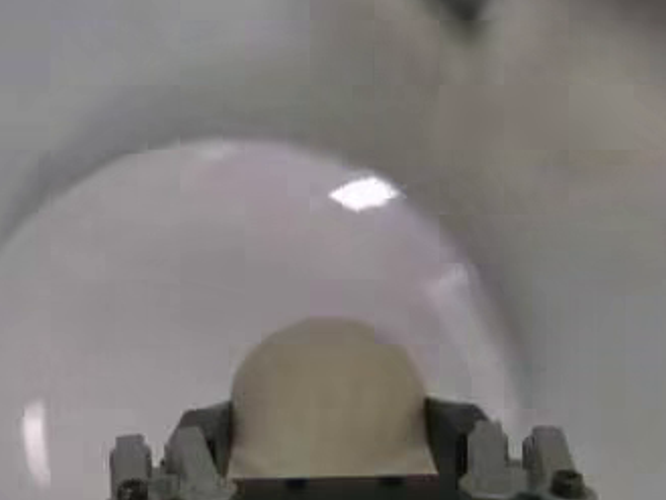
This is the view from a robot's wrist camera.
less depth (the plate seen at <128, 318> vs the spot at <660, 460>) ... the plate seen at <128, 318>
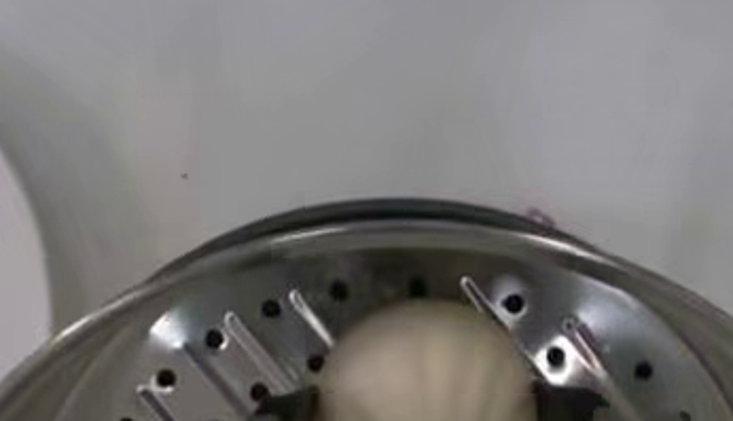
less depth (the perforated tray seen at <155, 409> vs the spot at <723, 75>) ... the perforated tray seen at <155, 409>
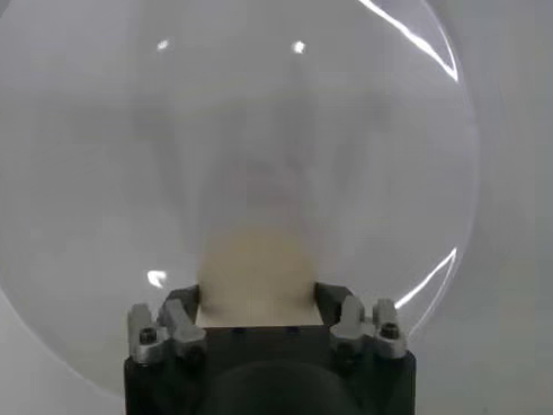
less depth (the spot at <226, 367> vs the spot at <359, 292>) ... the spot at <226, 367>
